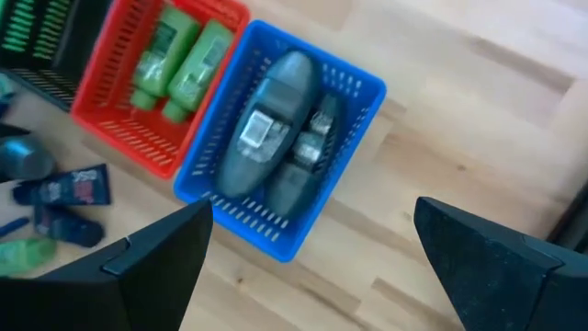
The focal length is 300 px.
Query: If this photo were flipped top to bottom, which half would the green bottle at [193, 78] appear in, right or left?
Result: left
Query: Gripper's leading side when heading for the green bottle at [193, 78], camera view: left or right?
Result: left
